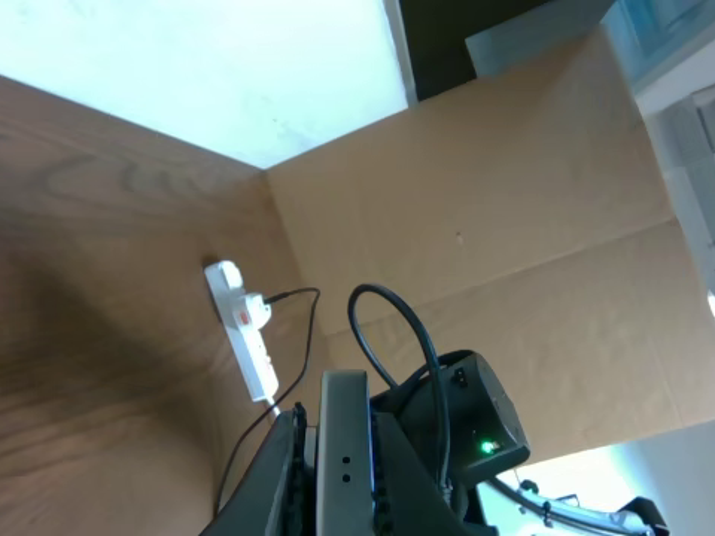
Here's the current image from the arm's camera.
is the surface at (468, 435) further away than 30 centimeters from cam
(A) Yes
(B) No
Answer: B
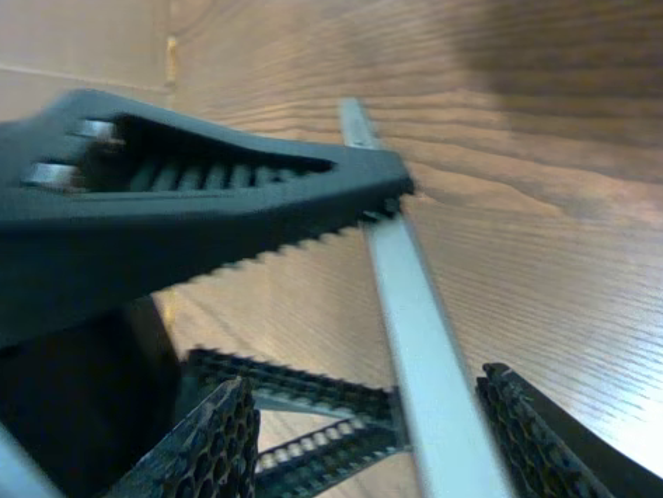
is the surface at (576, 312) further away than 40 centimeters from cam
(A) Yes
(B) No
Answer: B
